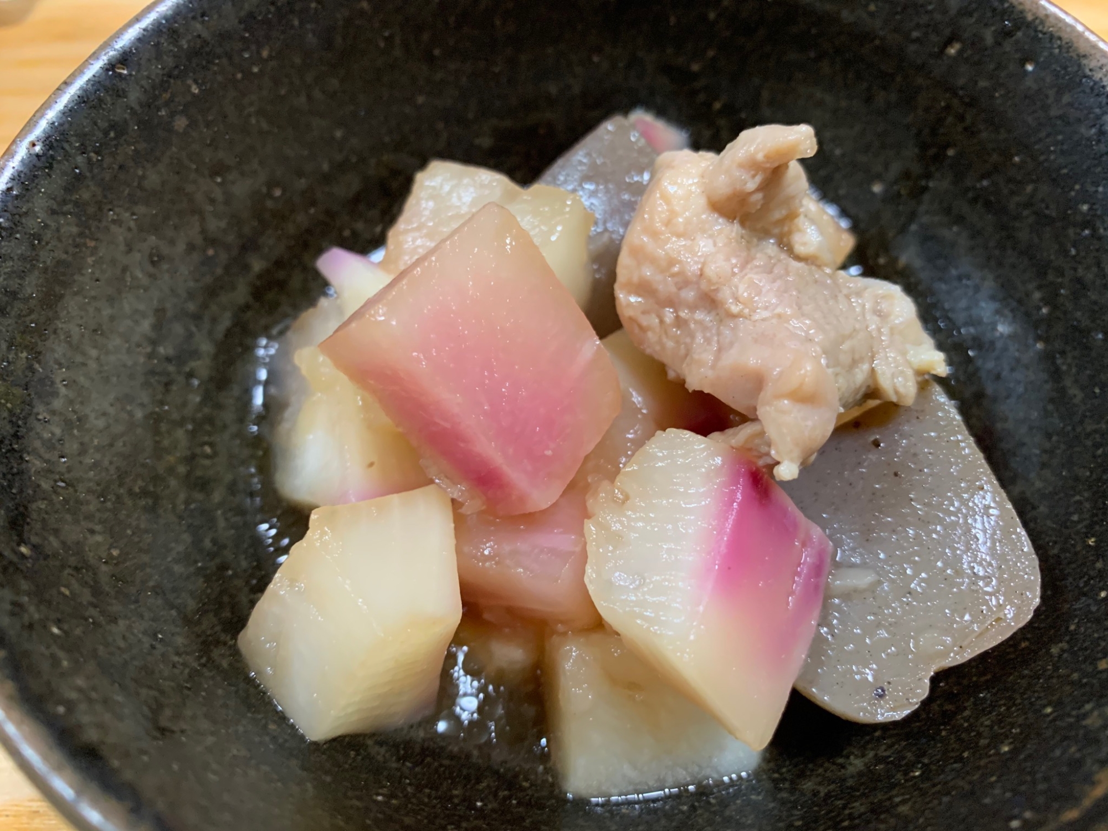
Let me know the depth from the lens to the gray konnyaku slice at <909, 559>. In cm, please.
It's 10.6cm away.
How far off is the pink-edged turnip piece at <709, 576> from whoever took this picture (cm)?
It's 9.2cm away.
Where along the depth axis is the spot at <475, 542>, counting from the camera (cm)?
The depth is 10.2cm.
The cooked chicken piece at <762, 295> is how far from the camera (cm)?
That's 10.0cm.
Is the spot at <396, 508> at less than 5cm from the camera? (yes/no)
No.
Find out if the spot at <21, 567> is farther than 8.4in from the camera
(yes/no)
No.
